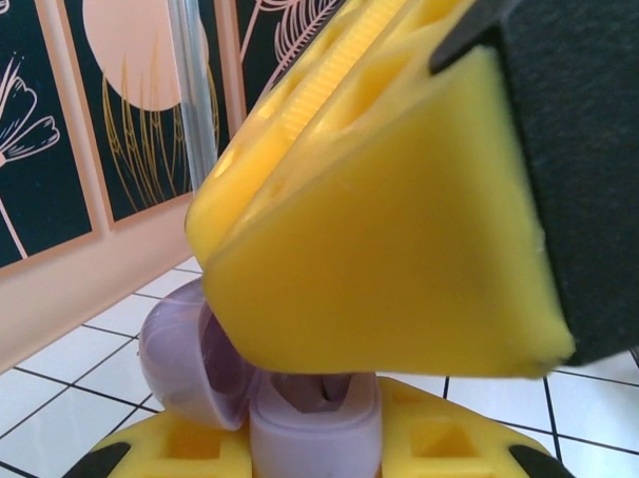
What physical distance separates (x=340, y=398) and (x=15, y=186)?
606 millimetres

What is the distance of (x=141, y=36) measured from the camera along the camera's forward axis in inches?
27.11

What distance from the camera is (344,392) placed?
6.5cm

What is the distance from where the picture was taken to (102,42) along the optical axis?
0.621 meters

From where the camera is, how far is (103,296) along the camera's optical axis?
2.162 ft

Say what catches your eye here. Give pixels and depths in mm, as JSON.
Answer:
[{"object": "lilac charging case", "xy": [313, 434], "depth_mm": 54}]

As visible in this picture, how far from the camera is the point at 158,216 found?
76.4 cm

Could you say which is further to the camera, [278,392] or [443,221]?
[278,392]

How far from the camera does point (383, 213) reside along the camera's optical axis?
0.037 meters

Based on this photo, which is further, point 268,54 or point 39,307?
point 268,54

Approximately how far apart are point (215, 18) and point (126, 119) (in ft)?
0.818

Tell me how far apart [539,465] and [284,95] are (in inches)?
2.77

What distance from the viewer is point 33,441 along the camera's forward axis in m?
0.392

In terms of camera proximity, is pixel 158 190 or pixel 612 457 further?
pixel 158 190

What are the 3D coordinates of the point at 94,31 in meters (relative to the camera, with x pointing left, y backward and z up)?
(0.330, -0.606, 0.305)

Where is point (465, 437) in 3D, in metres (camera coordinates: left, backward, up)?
(-0.023, -0.066, -0.032)

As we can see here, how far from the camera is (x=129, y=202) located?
0.695 metres

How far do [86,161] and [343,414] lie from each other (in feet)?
2.200
